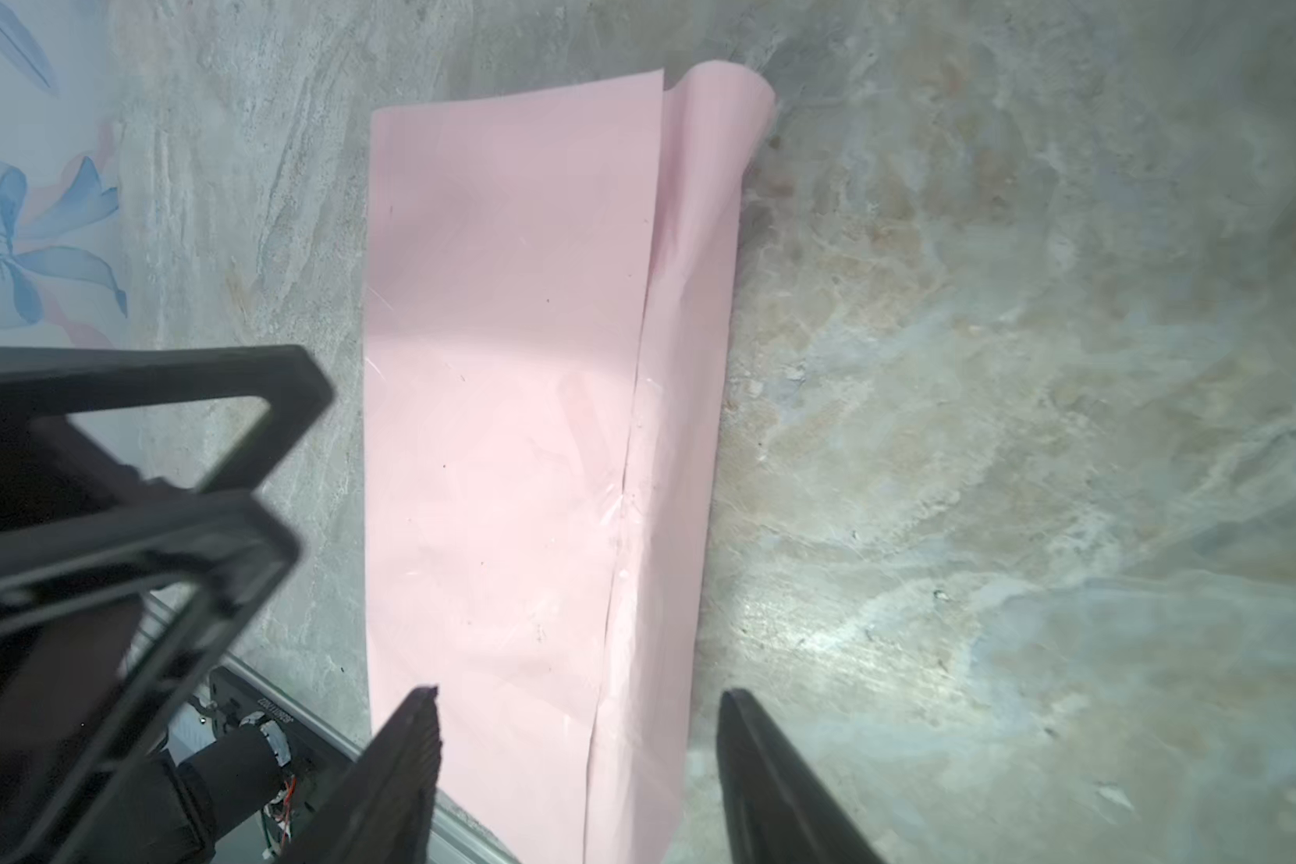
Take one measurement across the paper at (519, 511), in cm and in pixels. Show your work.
Real size ≈ 25.8 cm
Edge pixels: (479, 820), (575, 87)
Apparent size = sqrt((575 - 479)^2 + (820 - 87)^2) = 739 px
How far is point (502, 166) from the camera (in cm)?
17.7
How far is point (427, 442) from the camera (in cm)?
21.1
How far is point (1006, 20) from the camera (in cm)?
16.7
